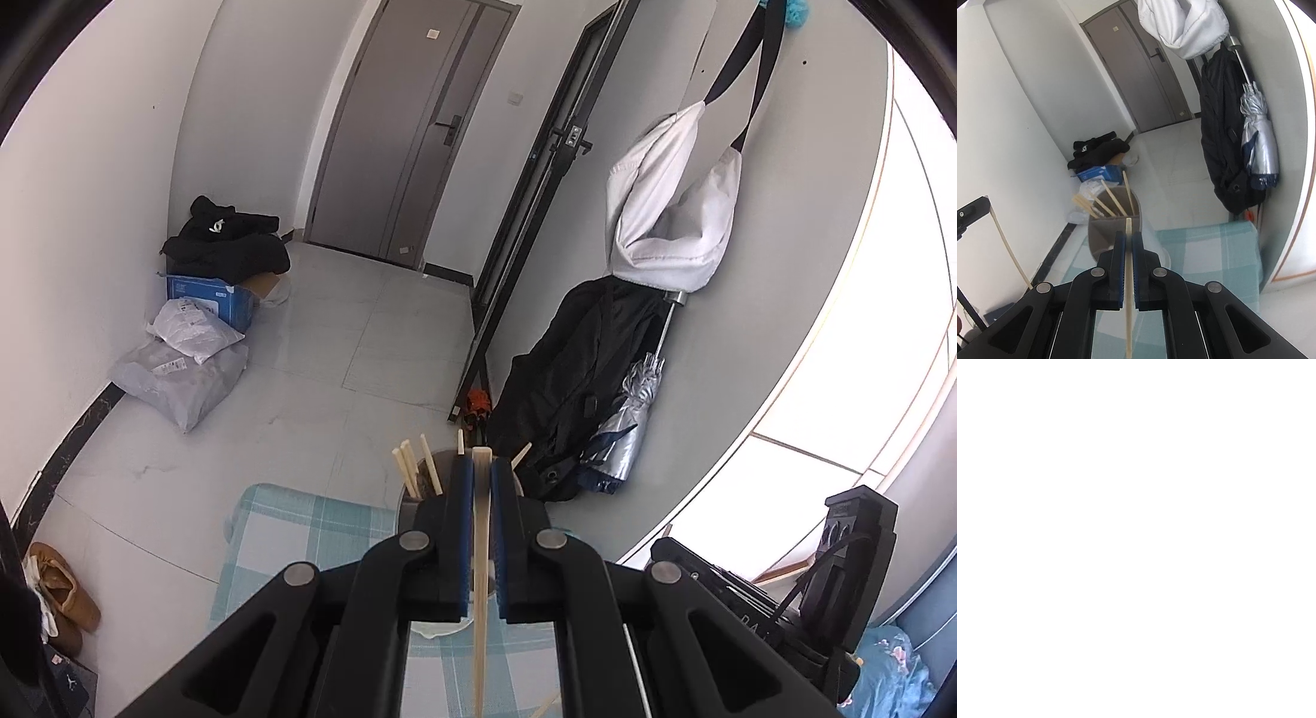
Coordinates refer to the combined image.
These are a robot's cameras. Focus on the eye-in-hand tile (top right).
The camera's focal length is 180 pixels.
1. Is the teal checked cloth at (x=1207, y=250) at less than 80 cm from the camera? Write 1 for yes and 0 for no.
1
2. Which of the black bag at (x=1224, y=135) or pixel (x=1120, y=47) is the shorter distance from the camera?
black bag at (x=1224, y=135)
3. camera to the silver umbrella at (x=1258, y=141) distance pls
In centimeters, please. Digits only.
28.8
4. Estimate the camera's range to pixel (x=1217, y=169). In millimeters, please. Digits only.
438
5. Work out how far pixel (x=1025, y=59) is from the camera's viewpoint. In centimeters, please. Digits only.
109.0
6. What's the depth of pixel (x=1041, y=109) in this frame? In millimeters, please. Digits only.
1253
